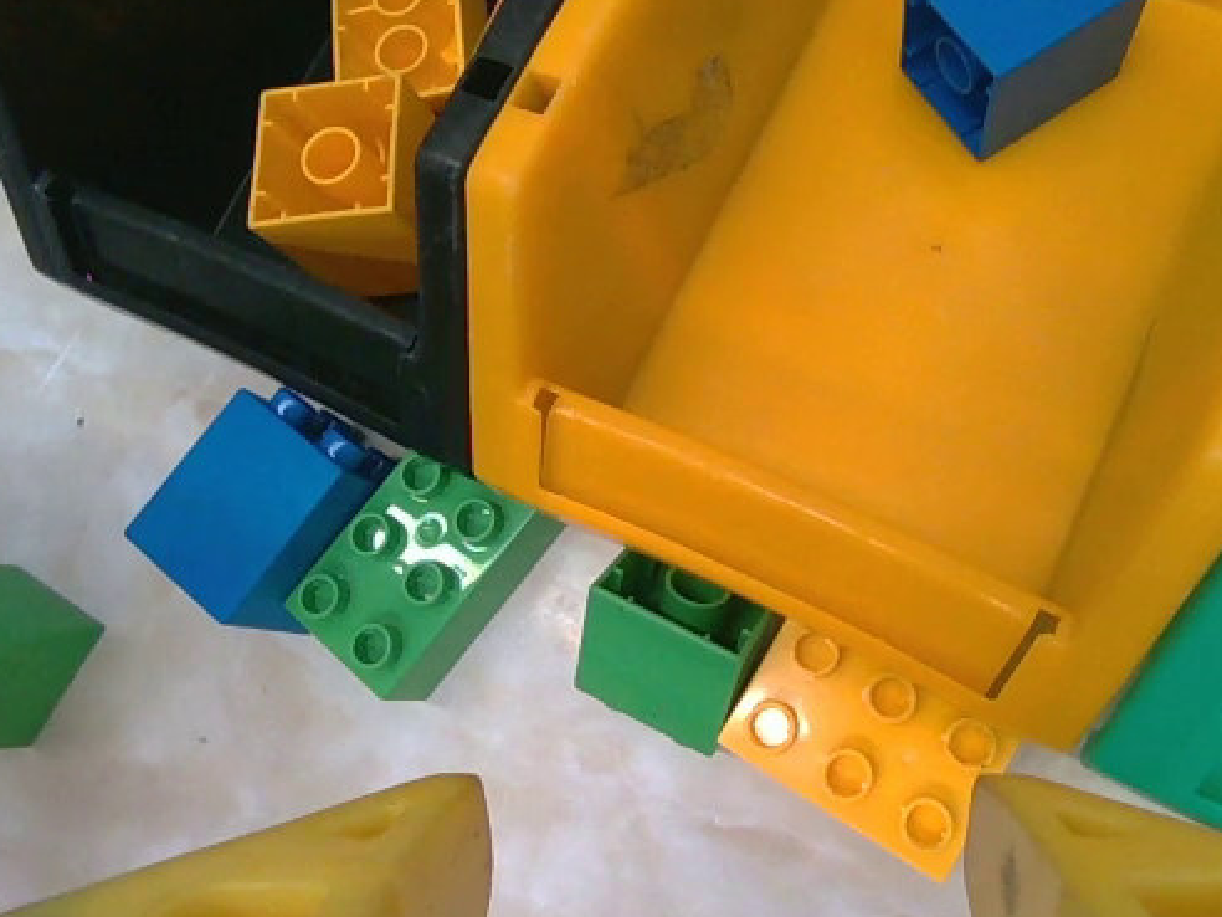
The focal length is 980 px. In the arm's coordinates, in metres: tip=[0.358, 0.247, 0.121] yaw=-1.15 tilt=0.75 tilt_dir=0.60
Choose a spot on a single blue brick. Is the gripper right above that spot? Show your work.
Single blue brick: pixel (1027, 11)
Going straight down, the gripper lands at: (809, 784)
Gap right in the picture ≈ 0.050 m
Gap up in the picture ≈ 0.145 m
Picture right, in the arm's axes = (cos(yaw), sin(yaw)) = (cos(-1.15), sin(-1.15)) = (0.408, -0.913)
Picture up, in the arm's axes = (-sin(yaw), cos(yaw)) = (0.913, 0.408)
Move = gap right * picture right + gap up * picture up = 0.050 * (0.408, -0.913) + 0.145 * (0.913, 0.408) = (0.153, 0.014) m
Target = tip + move = (0.358, 0.247) + (0.153, 0.014) = (0.511, 0.261) m
Distance to move = sqrt(0.153^2 + 0.014^2) = 0.154 m
Lined up (within 0.02 m)? 0.154 >= 0.02, so no
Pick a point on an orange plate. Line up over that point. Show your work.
Orange plate: pixel (885, 754)
Going straight down, the gripper lands at: (809, 784)
Gap right in the picture ≈ 0.014 m
Gap up in the picture ≈ 0.005 m
Picture right, in the arm's axes = (cos(yaw), sin(yaw)) = (cos(-1.15), sin(-1.15)) = (0.408, -0.913)
Picture up, in the arm's axes = (-sin(yaw), cos(yaw)) = (0.913, 0.408)
Move = gap right * picture right + gap up * picture up = 0.014 * (0.408, -0.913) + 0.005 * (0.913, 0.408) = (0.010, -0.011) m
Target = tip + move = (0.358, 0.247) + (0.010, -0.011) = (0.368, 0.236) m
Distance to move = sqrt(0.010^2 + (-0.011)^2) = 0.015 m
Lined up before the move (within 0.02 m)? 0.015 < 0.02, so yes
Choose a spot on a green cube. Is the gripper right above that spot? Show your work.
Green cube: pixel (676, 644)
Going straight down, the gripper lands at: (809, 784)
Gap right in the picture ≈ -0.022 m
Gap up in the picture ≈ 0.024 m
Picture right, in the arm's axes = (cos(yaw), sin(yaw)) = (cos(-1.15), sin(-1.15)) = (0.408, -0.913)
Picture up, in the arm's axes = (-sin(yaw), cos(yaw)) = (0.913, 0.408)
Move = gap right * picture right + gap up * picture up = -0.022 * (0.408, -0.913) + 0.024 * (0.913, 0.408) = (0.013, 0.030) m
Target = tip + move = (0.358, 0.247) + (0.013, 0.030) = (0.371, 0.277) m
Distance to move = sqrt(0.013^2 + 0.030^2) = 0.033 m
Lined up (within 0.02 m)? 0.033 >= 0.02, so no
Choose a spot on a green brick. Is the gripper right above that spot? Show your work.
Green brick: pixel (413, 570)
Going straight down, the gripper lands at: (809, 784)
Gap right in the picture ≈ -0.078 m
Gap up in the picture ≈ 0.041 m
Picture right, in the arm's axes = (cos(yaw), sin(yaw)) = (cos(-1.15), sin(-1.15)) = (0.408, -0.913)
Picture up, in the arm's axes = (-sin(yaw), cos(yaw)) = (0.913, 0.408)
Move = gap right * picture right + gap up * picture up = -0.078 * (0.408, -0.913) + 0.041 * (0.913, 0.408) = (0.006, 0.088) m
Target = tip + move = (0.358, 0.247) + (0.006, 0.088) = (0.364, 0.335) m
Distance to move = sqrt(0.006^2 + 0.088^2) = 0.088 m
Lined up (within 0.02 m)? 0.088 >= 0.02, so no
